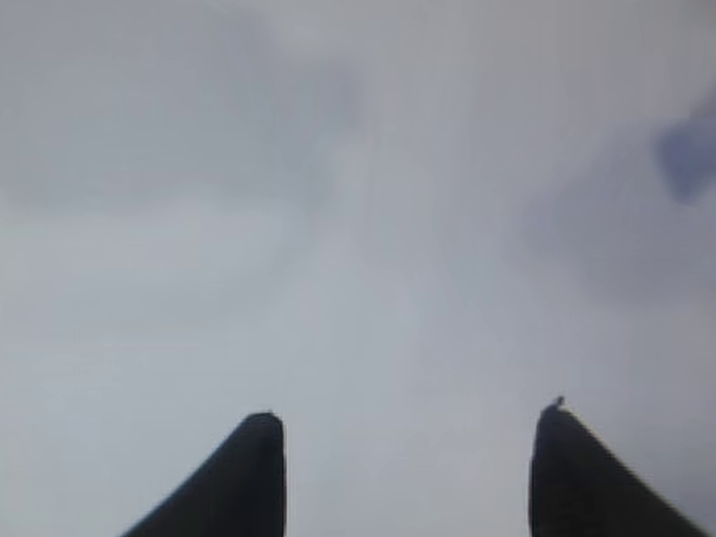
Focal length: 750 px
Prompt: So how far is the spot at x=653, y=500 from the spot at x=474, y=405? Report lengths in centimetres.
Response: ~19.2 cm

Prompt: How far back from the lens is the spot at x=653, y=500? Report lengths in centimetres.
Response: Somewhere near 8.9 cm.

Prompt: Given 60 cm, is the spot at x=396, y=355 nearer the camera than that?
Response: Yes.

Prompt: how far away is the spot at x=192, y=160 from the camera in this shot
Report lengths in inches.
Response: Around 10.3 in.

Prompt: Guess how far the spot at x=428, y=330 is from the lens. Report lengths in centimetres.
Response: The camera is 27.5 cm from the spot at x=428, y=330.

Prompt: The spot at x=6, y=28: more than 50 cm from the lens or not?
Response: No.

